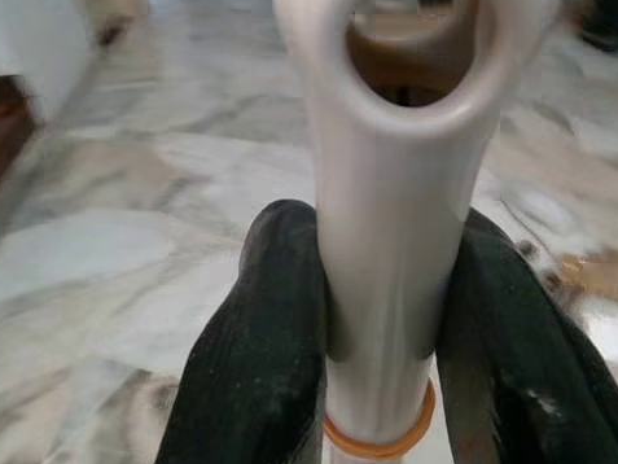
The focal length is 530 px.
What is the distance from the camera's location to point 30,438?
0.899 meters

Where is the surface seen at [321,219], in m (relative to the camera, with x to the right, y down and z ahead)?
(0.002, -0.002, 0.075)

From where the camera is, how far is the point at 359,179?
6.3 cm

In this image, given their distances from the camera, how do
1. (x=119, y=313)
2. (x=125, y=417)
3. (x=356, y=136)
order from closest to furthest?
(x=356, y=136), (x=125, y=417), (x=119, y=313)

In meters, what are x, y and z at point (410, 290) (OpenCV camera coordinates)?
(0.014, 0.008, 0.075)

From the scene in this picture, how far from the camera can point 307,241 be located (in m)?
0.080

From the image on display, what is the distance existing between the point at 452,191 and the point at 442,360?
0.112 ft

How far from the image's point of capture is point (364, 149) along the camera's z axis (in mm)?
60

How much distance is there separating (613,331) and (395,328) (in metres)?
1.023

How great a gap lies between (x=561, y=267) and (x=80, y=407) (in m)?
0.942

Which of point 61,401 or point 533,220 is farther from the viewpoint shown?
point 533,220

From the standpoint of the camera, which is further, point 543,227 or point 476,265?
point 543,227

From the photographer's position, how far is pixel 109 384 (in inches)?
37.69

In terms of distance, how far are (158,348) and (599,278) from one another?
861 mm

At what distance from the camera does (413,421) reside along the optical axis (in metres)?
0.108

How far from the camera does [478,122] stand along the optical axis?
0.059 metres

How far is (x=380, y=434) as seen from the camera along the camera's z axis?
0.349 ft

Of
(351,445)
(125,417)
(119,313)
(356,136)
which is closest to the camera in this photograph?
(356,136)

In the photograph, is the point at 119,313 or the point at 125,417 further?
the point at 119,313

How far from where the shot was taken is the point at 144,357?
0.992 meters

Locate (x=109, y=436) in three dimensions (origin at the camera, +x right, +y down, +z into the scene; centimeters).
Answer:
(-32.0, 32.7, 89.0)
